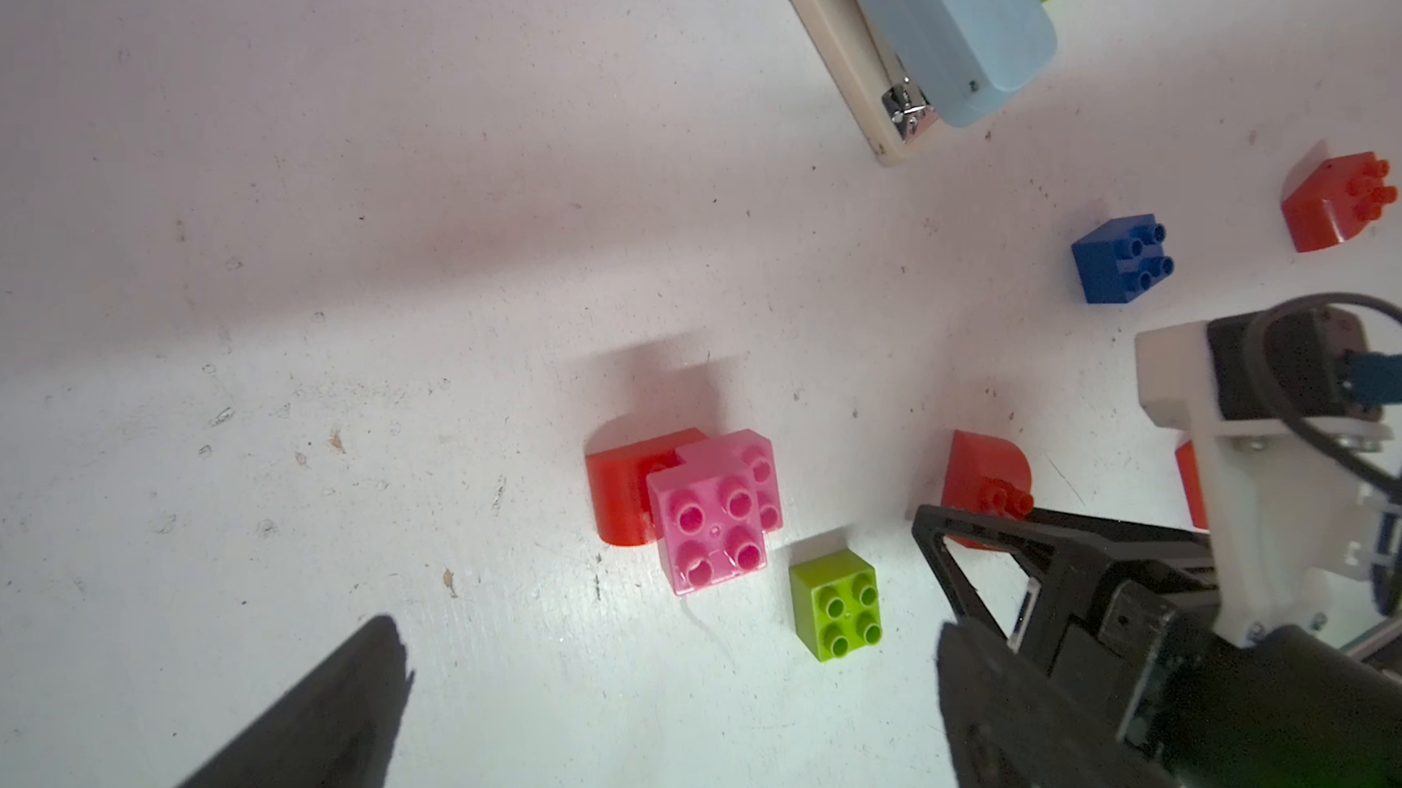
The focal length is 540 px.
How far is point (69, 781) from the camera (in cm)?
17.4
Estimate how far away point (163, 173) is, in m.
0.17
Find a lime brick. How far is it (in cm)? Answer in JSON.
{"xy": [832, 581], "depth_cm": 22.7}
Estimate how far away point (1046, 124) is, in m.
0.27
